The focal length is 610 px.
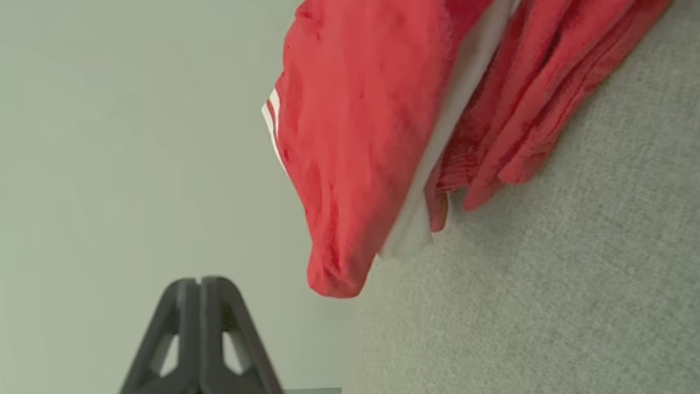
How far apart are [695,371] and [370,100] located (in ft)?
0.36

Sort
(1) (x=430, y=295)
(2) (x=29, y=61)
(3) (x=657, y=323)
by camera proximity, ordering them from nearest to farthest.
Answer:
(3) (x=657, y=323), (1) (x=430, y=295), (2) (x=29, y=61)

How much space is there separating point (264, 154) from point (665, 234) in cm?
59.1

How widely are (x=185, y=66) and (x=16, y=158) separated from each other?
22.8 centimetres

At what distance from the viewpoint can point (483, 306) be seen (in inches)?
9.95

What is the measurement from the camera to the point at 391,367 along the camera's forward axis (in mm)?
333

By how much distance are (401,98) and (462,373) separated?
12.9 centimetres

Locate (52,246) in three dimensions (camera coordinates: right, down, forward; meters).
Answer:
(-0.371, 0.060, 0.718)

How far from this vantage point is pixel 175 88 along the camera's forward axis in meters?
0.68

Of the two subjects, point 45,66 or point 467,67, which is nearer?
point 467,67

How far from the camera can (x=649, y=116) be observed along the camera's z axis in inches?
7.16

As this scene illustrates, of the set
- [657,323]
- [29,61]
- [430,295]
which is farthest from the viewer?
[29,61]

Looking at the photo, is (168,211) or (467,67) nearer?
(467,67)

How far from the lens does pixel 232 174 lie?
74.2 cm

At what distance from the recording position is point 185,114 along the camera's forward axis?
69.3 centimetres

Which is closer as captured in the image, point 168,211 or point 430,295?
point 430,295

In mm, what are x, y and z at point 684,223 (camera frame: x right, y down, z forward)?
(78, 7, 171)

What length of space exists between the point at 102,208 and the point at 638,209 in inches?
25.53

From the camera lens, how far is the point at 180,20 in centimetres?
64.6

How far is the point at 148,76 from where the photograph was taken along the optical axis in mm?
663

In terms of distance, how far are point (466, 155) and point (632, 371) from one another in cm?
8.1

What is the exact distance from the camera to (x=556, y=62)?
18.8cm

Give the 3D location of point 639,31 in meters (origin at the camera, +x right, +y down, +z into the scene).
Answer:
(0.071, -0.042, 0.182)
